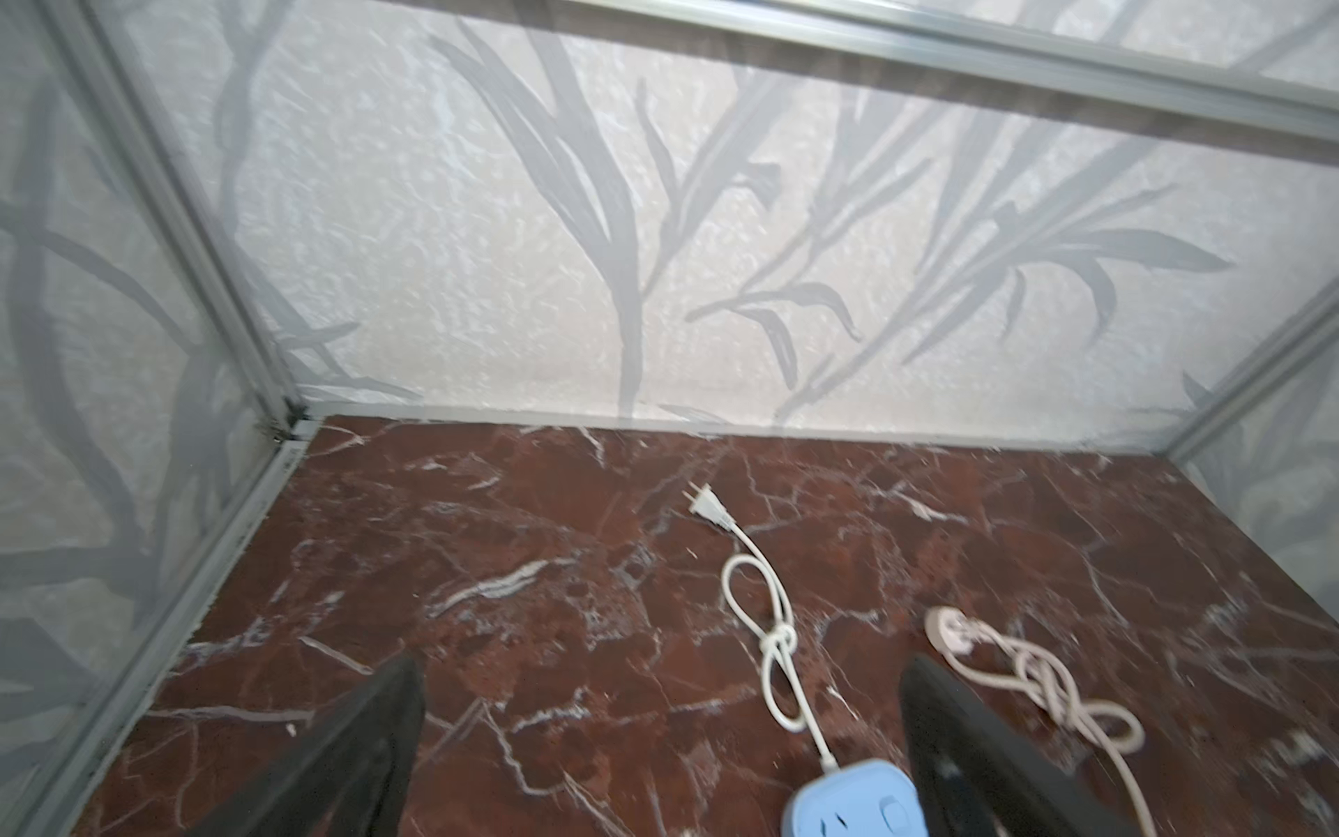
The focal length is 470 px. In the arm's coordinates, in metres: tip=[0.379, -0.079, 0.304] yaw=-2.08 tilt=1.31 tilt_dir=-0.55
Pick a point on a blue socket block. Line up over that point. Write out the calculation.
Blue socket block: pixel (862, 800)
Where the gripper would land: below the picture
Error right in the picture ≈ 0.173 m
Error up in the picture ≈ 0.037 m
Picture right, in the arm's axes = (cos(yaw), sin(yaw)) = (cos(-2.08), sin(-2.08)) = (-0.487, -0.873)
Picture up, in the arm's axes = (-sin(yaw), cos(yaw)) = (0.873, -0.487)
Move = error right × picture right + error up × picture up = 0.173 × (-0.487, -0.873) + 0.037 × (0.873, -0.487) = (-0.052, -0.169) m
Target = tip + move = (0.379, -0.079) + (-0.052, -0.169) = (0.327, -0.248) m
Length of the move = √((-0.052)² + (-0.169)²) = 0.177 m
Lined up before the move (within 0.02 m)? 0.177 ≥ 0.02, so no
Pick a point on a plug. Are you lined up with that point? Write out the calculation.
Plug: pixel (708, 507)
Where the gripper would land: below the picture
Error right in the picture ≈ 0.088 m
Error up in the picture ≈ 0.263 m
Picture right, in the arm's axes = (cos(yaw), sin(yaw)) = (cos(-2.08), sin(-2.08)) = (-0.487, -0.873)
Picture up, in the arm's axes = (-sin(yaw), cos(yaw)) = (0.873, -0.487)
Move = error right × picture right + error up × picture up = 0.088 × (-0.487, -0.873) + 0.263 × (0.873, -0.487) = (0.187, -0.205) m
Target = tip + move = (0.379, -0.079) + (0.187, -0.205) = (0.566, -0.284) m
Length of the move = √(0.187² + (-0.205)²) = 0.277 m
Lined up (within 0.02 m)? 0.277 ≥ 0.02, so no
